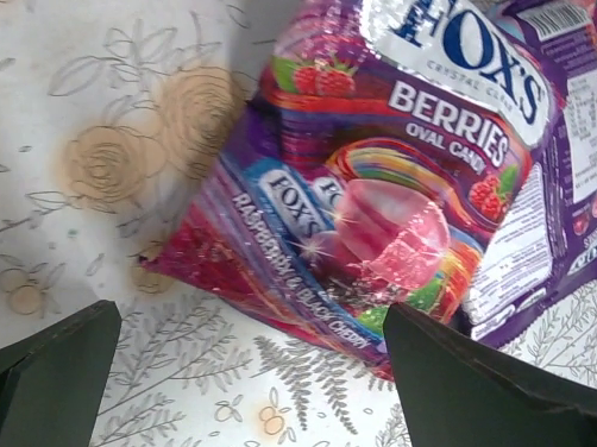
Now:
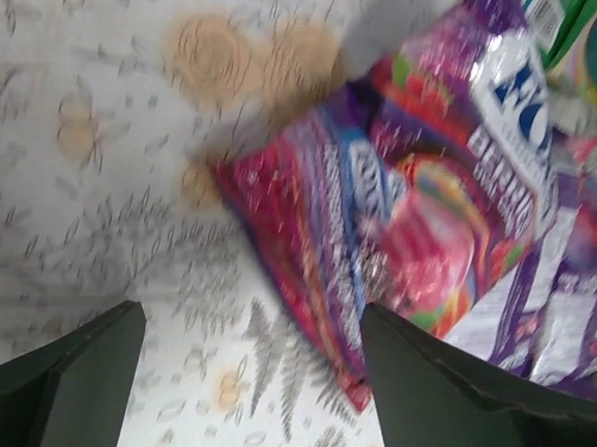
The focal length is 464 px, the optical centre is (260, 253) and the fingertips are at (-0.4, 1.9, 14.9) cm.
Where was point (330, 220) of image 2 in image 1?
[271, 262]
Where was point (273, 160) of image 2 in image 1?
[189, 234]
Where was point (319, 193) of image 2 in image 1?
[248, 242]
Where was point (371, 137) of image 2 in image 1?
[286, 152]
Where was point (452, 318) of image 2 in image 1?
[461, 271]
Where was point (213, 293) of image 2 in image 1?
[212, 352]
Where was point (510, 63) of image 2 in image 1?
out of view
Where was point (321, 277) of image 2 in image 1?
[292, 311]
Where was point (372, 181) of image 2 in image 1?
[297, 203]
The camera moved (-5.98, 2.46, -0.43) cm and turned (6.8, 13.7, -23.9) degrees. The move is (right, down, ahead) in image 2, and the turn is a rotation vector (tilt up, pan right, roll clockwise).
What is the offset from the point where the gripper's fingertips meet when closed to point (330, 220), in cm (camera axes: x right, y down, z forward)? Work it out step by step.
Same point in image 1: (271, 262)
Lens distortion: small
With the camera's turn undone = (271, 262) rotated by (-6.8, -13.7, 23.9) degrees = (145, 297)
Shift in x = 145 − 330 = -185 px
Pixels from centre = 145 − 260 = -115 px
Depth = (focal length × move right − pixels from centre × move ahead) ÷ shift = (464 × (-5.98) − (-115) × (-0.43)) ÷ (-185) = (-2774.72 − 49.45) ÷ (-185) = -2824.17 ÷ (-185) = 15.3 cm
Right of the camera = (x − centre x) × depth ÷ focal length = (330 − 260) × 15.3 ÷ 464 = 2.3 cm
Down from the camera = (y − centre y) × depth ÷ focal length = (220 − 253) × 15.3 ÷ 464 = -1.1 cm
From the fingertips = (right, down, depth) − fingertips = (2.3, -1.1, 15.3) − (-0.4, 1.9, 14.9) = (2.7, -3.0, 0.4) cm
Would the fingertips close on that exact spot? no
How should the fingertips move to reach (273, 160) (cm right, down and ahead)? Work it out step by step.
Same point in image 1: (189, 234)
Lens distortion: small
With the camera's turn undone = (189, 234) rotated by (-6.8, -13.7, 23.9) degrees = (76, 235)
Shift in x = 76 − 273 = -197 px
Pixels from centre = 76 − 260 = -184 px
Depth = (focal length × move right − pixels from centre × move ahead) ÷ shift = (464 × (-5.98) − (-184) × (-0.43)) ÷ (-197) = (-2774.72 − 79.12) ÷ (-197) = -2853.84 ÷ (-197) = 14.5 cm
Right of the camera = (x − centre x) × depth ÷ focal length = (273 − 260) × 14.5 ÷ 464 = 0.4 cm
Down from the camera = (y − centre y) × depth ÷ focal length = (160 − 253) × 14.5 ÷ 464 = -2.9 cm
From the fingertips = (right, down, depth) − fingertips = (0.4, -2.9, 14.5) − (-0.4, 1.9, 14.9) = (0.8, -4.8, -0.4) cm
Would the fingertips close on that exact spot? no
